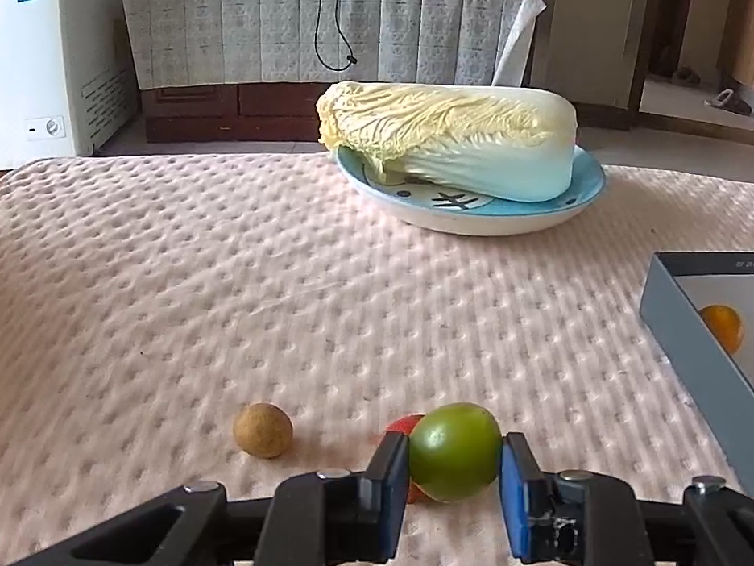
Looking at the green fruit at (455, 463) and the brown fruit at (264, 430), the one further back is the brown fruit.
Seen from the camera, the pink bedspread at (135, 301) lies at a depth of 32 centimeters.
